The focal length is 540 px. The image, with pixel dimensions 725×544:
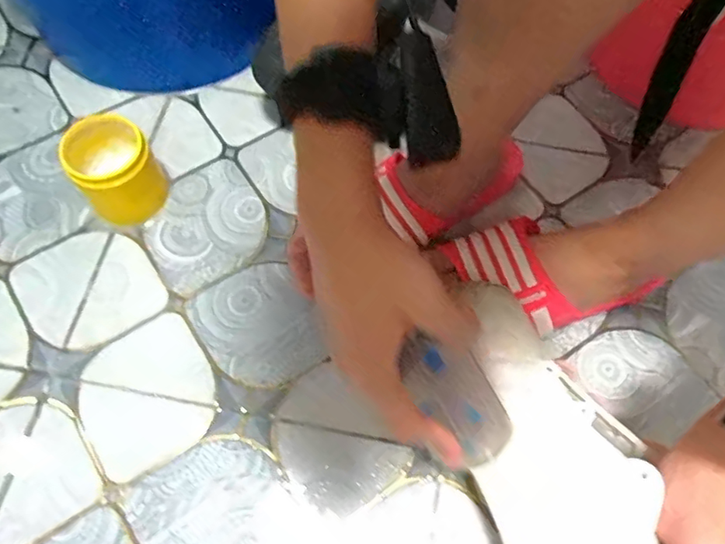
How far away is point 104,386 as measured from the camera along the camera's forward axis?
0.413m

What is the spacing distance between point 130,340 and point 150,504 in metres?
0.124

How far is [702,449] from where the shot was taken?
0.921ft

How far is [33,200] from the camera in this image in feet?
1.548

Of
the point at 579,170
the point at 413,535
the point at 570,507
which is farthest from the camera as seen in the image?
the point at 579,170

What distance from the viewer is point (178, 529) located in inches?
14.79

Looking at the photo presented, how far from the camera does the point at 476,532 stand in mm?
384

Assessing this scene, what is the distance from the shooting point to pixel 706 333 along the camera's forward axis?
17.80 inches

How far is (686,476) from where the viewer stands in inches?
11.04

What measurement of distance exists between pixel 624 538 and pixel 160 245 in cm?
39.2

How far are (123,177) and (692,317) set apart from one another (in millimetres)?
479

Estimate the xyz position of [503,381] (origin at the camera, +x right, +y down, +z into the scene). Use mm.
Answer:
(84, 65, 323)

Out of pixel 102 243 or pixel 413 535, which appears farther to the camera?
pixel 102 243

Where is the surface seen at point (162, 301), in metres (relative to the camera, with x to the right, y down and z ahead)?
(-0.163, 0.024, 0.441)

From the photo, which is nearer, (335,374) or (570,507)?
(570,507)

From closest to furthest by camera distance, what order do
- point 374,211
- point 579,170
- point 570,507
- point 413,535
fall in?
point 374,211, point 570,507, point 413,535, point 579,170

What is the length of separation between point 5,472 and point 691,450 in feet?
1.450

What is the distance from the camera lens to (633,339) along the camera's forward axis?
1.474 ft

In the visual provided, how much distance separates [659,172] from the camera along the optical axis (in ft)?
1.694

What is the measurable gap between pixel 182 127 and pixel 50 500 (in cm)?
33.1

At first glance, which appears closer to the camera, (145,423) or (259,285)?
(145,423)

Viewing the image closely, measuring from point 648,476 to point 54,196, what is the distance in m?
0.495

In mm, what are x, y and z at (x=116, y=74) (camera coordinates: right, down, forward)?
(-272, -218, 598)
